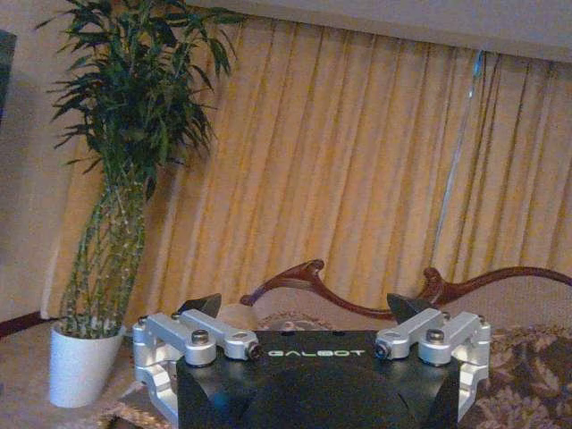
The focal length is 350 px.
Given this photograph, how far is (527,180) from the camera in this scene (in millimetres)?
2177

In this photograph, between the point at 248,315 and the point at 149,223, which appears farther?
the point at 149,223

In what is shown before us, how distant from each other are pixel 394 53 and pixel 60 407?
105.75 inches

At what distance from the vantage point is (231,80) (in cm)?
233.5

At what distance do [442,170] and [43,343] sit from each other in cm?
269.2

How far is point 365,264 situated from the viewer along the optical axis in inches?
88.96

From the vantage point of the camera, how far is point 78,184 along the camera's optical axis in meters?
2.43

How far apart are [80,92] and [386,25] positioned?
171.1cm

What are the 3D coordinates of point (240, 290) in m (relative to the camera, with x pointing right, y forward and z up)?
(-0.311, 2.338, -0.478)

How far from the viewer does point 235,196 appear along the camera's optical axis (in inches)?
92.26

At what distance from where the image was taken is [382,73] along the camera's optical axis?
2251 millimetres

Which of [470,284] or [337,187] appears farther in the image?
[337,187]

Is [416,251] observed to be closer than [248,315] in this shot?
No

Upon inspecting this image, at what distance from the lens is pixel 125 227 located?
5.820 feet

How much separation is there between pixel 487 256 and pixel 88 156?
8.914ft

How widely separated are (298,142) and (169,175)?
899 millimetres

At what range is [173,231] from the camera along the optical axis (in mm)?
2369

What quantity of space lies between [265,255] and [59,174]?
1493 mm

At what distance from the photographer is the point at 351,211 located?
2259 mm

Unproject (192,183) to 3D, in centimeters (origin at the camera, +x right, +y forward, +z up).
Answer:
(-63.8, 236.1, 23.7)

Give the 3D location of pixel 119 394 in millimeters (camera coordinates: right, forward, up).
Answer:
(-839, 1738, -875)
